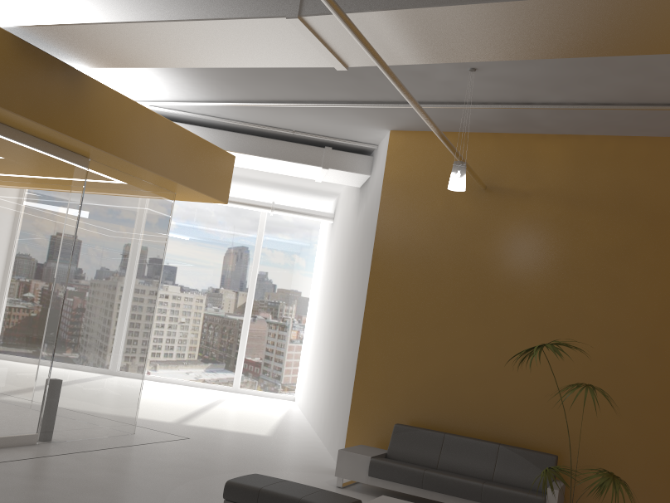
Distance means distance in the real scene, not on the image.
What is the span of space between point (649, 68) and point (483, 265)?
3157 millimetres

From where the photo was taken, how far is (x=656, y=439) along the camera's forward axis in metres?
8.10

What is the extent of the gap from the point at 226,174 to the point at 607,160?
496cm

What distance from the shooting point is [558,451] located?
8458mm

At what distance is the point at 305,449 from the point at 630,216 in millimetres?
5440

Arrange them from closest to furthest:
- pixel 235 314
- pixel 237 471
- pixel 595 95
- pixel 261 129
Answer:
pixel 595 95 → pixel 237 471 → pixel 261 129 → pixel 235 314

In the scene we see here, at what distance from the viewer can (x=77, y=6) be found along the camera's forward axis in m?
6.43

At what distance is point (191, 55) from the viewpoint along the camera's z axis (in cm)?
673

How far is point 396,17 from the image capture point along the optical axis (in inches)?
211

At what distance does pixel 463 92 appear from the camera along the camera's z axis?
26.4ft

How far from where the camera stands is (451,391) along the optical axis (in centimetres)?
903

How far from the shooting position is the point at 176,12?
5989 mm

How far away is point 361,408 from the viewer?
30.9 feet

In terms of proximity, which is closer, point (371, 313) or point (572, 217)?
point (572, 217)

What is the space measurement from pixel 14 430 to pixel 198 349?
370 inches

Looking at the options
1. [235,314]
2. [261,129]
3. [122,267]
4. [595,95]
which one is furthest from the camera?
[235,314]

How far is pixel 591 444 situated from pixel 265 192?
9.45 metres

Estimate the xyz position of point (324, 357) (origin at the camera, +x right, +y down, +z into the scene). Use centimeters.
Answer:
(-19, 187, 1301)

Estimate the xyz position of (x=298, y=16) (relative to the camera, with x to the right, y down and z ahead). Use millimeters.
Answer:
(-277, -1761, 5516)

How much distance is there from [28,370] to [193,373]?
9346 millimetres

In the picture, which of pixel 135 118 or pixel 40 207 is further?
pixel 135 118

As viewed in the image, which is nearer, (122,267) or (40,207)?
(40,207)

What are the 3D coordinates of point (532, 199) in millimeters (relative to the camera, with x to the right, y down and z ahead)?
(2404, -630, 9023)
